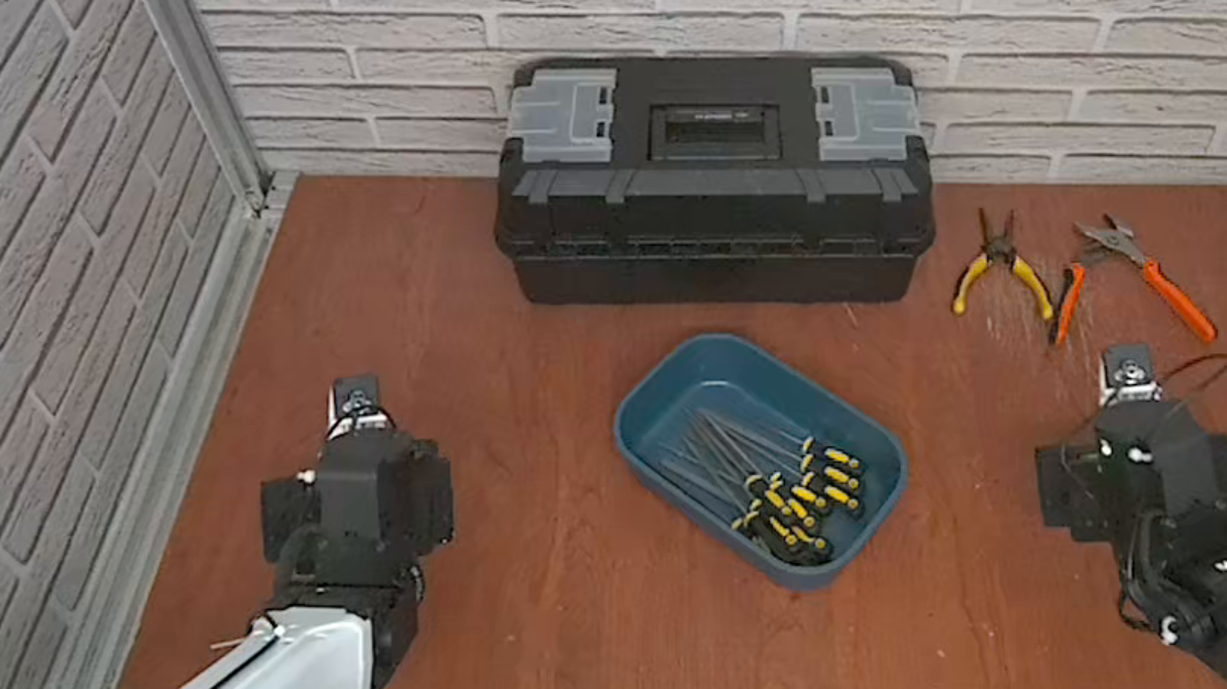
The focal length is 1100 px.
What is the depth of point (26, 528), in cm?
87.3
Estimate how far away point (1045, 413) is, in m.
1.051
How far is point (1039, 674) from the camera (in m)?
0.891
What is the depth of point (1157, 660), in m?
0.900
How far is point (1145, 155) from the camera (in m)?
1.251
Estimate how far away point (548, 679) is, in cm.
88.3
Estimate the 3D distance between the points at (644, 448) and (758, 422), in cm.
10.9
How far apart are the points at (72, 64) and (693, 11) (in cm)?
55.3
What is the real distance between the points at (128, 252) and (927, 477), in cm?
76.7
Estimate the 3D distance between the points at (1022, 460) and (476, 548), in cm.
50.1
